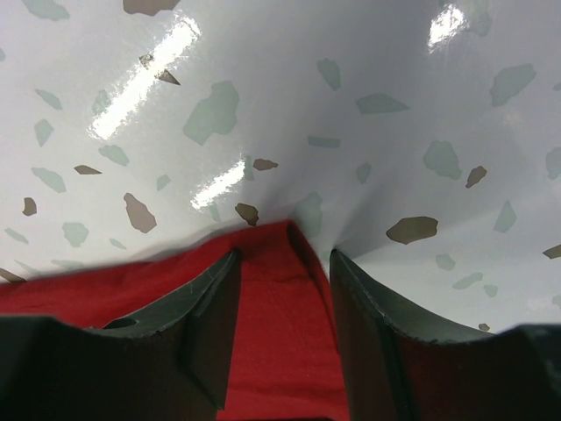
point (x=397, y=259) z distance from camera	15 centimetres
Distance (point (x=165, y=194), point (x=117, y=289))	7 centimetres
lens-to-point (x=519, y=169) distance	11 centimetres
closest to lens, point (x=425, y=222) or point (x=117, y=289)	point (x=425, y=222)
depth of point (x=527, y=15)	8 centimetres
